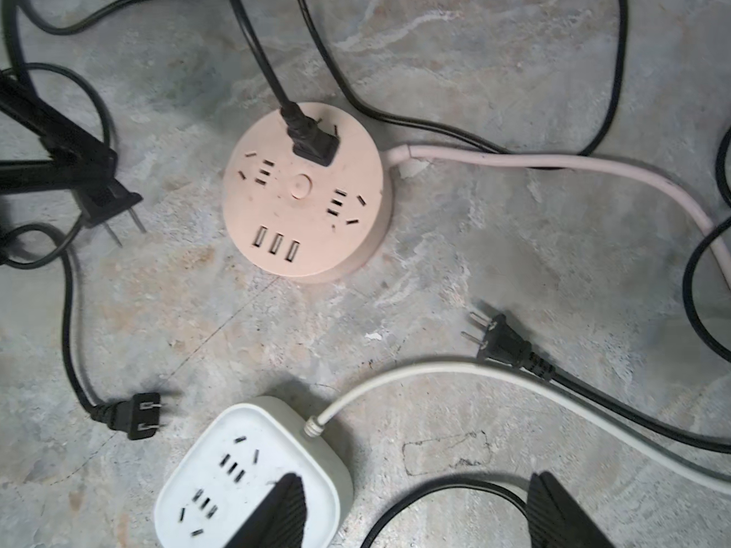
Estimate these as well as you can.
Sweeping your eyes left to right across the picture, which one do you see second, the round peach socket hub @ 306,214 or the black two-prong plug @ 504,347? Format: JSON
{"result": "the black two-prong plug"}
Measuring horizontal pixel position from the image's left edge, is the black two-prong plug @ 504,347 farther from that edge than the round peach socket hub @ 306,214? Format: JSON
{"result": "yes"}
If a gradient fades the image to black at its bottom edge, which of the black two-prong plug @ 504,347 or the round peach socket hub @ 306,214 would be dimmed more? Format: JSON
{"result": "the black two-prong plug"}
